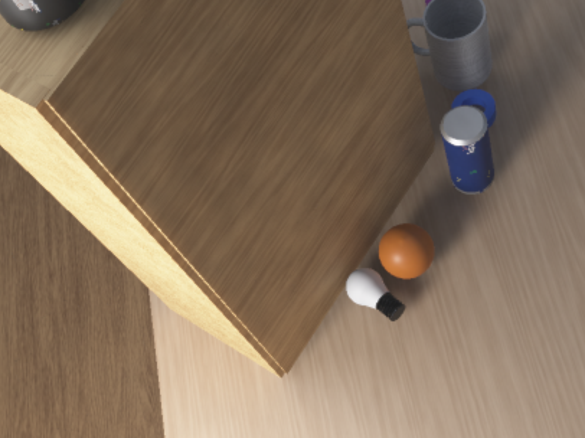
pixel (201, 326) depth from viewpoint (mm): 1205
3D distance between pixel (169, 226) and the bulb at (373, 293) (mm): 402
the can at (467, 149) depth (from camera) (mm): 1105
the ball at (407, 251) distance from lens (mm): 1132
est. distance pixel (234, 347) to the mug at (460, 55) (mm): 461
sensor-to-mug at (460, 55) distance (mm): 1207
